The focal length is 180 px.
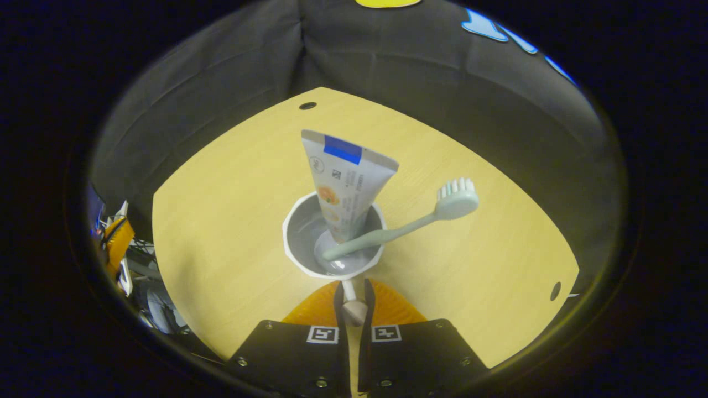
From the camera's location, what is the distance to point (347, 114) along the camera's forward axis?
0.346 m

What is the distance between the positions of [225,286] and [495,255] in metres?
0.424

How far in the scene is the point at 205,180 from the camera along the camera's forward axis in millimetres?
285

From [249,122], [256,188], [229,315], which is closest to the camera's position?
[229,315]

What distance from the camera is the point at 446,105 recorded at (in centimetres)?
29.1

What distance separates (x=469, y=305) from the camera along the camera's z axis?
19.0cm

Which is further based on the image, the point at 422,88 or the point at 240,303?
the point at 422,88

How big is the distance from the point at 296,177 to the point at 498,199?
367 mm

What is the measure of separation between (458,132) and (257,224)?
0.452 m

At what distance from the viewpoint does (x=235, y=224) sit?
0.801 feet

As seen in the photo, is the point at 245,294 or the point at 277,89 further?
the point at 277,89

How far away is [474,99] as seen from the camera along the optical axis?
0.722 feet

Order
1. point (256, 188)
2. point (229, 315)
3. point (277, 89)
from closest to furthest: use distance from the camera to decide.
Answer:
1. point (229, 315)
2. point (256, 188)
3. point (277, 89)

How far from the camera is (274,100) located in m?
0.723

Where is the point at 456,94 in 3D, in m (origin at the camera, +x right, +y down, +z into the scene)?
(0.222, -0.287, 0.246)

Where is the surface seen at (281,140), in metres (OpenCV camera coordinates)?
(-0.134, -0.171, 0.315)

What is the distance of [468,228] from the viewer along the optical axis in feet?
0.778

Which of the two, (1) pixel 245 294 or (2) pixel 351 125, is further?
(2) pixel 351 125

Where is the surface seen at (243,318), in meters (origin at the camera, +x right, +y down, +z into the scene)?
(-0.151, 0.166, 0.186)

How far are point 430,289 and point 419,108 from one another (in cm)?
45.0

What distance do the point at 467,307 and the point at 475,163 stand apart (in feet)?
0.993

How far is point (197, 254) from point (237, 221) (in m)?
0.109

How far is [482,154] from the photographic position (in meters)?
0.303
